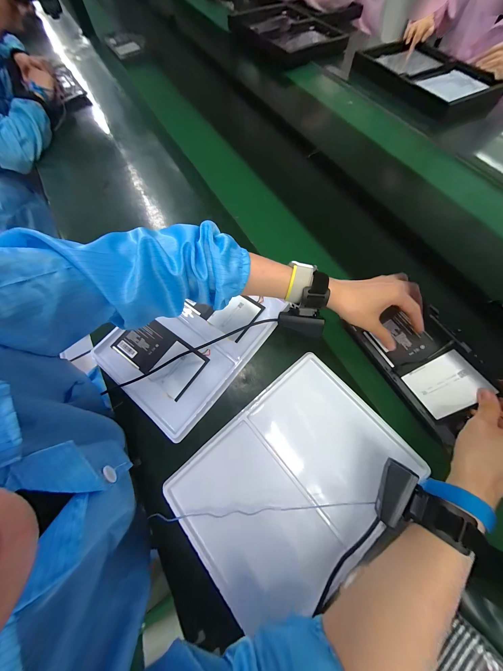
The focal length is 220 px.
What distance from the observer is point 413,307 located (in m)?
0.297

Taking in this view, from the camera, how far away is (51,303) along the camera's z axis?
204 mm

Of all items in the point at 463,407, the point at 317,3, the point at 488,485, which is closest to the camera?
the point at 488,485

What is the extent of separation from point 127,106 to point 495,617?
148.7 centimetres

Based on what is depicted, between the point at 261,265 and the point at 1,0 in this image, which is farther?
the point at 1,0

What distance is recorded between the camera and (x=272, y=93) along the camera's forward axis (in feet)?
3.125

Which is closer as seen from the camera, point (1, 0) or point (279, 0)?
point (1, 0)

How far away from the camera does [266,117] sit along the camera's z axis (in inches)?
28.51

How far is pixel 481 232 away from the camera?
0.669 meters

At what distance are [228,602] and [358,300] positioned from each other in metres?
0.416

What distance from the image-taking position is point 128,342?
417 millimetres

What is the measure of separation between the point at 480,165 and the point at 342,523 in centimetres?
94.8

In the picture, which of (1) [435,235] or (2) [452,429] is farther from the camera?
(1) [435,235]

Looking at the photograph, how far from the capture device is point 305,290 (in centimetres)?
28.3

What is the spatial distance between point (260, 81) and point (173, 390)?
1.329 m

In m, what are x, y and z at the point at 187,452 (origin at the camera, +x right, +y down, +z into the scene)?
(-0.105, 0.192, 0.355)

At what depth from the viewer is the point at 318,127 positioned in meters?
1.010

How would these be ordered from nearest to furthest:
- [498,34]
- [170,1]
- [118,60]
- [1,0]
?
1. [1,0]
2. [498,34]
3. [118,60]
4. [170,1]

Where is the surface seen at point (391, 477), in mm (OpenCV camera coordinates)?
(175, 178, 270)

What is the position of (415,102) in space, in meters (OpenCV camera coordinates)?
(0.544, -0.772, 0.715)

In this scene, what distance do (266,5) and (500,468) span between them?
1834mm

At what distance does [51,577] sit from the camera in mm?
147

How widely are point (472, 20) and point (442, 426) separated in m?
1.431
